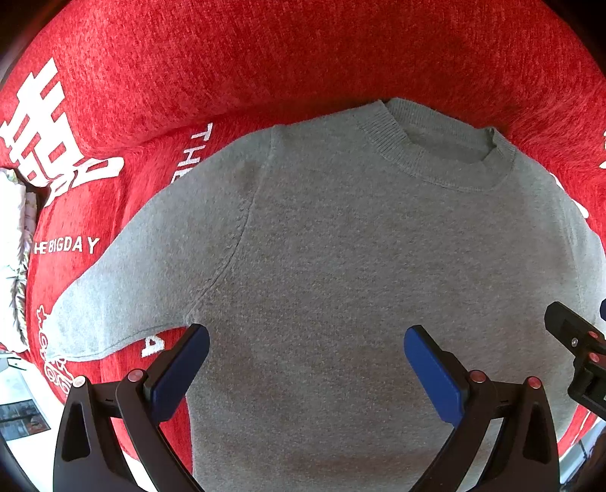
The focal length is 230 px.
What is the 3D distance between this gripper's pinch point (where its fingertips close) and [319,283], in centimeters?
4.1

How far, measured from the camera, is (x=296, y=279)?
170 mm

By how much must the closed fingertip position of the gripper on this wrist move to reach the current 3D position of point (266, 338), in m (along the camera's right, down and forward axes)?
(-0.027, 0.025, 0.030)

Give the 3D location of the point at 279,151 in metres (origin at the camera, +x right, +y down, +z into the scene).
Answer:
(-0.022, -0.096, 0.196)

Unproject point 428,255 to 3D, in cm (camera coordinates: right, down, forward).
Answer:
(9.7, -0.1, 16.3)

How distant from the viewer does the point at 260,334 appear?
0.531ft

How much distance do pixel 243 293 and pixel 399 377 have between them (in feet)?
0.435

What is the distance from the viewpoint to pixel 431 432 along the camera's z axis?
0.127 meters

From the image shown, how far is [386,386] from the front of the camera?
0.143 metres

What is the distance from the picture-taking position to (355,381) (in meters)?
0.148

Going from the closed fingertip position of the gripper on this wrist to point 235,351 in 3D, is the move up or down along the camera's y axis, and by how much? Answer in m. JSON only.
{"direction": "down", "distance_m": 0.037}

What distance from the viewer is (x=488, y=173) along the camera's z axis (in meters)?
0.169

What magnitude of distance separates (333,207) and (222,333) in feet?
0.434

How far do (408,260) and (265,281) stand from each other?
108 millimetres

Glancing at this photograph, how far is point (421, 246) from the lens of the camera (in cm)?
16.5

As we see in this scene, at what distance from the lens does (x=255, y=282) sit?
17.3cm

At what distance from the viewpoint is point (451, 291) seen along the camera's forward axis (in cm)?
15.6

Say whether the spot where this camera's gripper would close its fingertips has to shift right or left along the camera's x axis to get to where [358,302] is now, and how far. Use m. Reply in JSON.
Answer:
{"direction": "right", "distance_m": 0.039}

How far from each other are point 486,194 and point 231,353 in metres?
0.268

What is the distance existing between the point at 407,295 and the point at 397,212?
0.067 m

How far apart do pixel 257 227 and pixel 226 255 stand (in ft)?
0.112

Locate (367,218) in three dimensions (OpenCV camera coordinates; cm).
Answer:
(5.0, -3.0, 17.6)
